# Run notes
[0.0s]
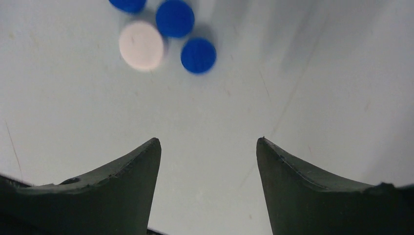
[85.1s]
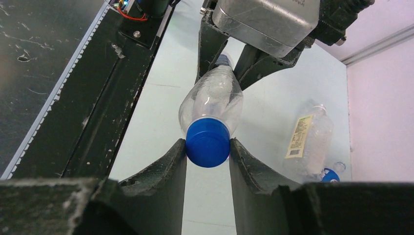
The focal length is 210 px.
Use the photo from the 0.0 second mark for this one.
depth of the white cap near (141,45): 175 mm.
